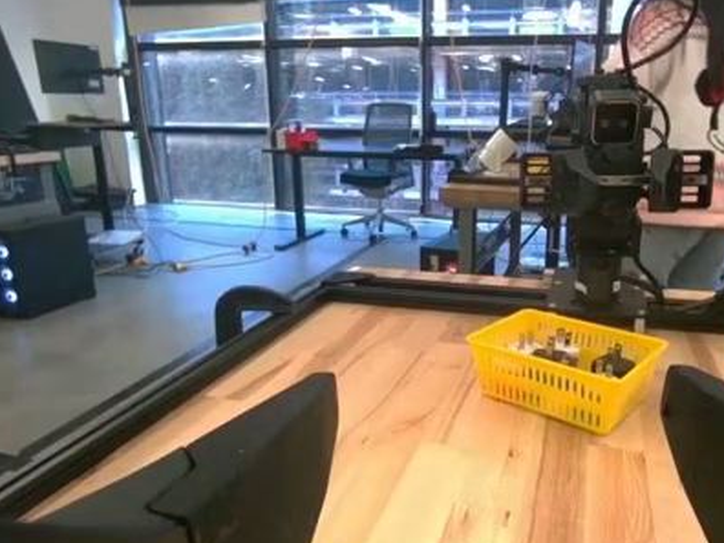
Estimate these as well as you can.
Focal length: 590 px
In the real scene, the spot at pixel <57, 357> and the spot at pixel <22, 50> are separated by 100.7 in, point to point.
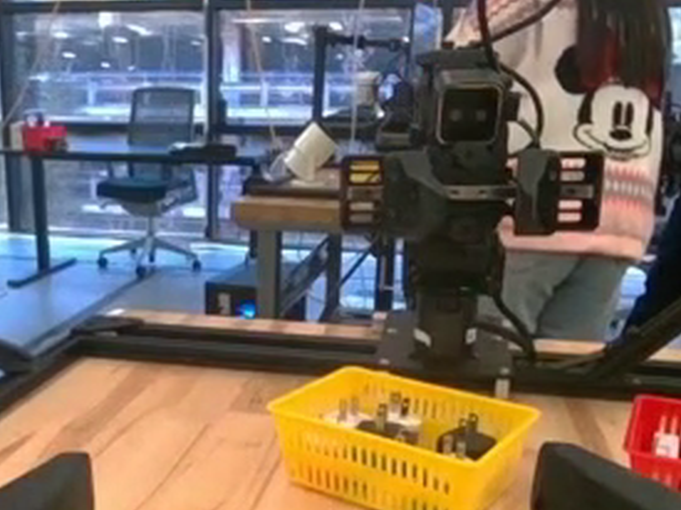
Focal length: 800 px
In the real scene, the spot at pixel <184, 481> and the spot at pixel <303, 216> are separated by 62.9 in, point to point.
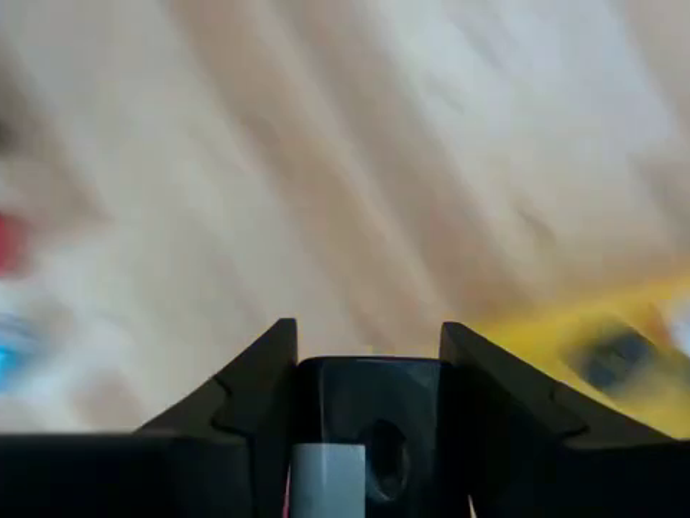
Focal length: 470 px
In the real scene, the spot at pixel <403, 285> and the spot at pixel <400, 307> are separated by 0.5 in, point to point.
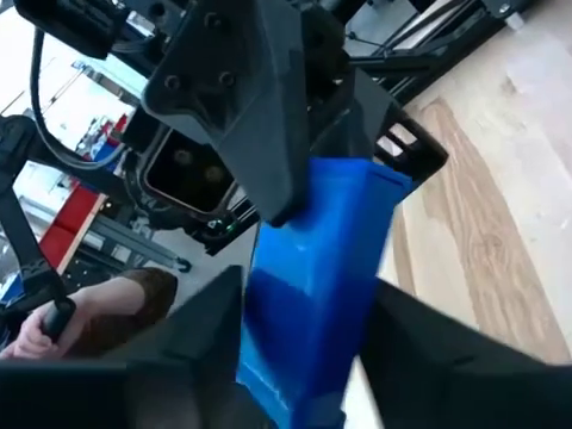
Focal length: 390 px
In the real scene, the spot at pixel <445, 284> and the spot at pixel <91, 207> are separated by 120.1 in, point to point.
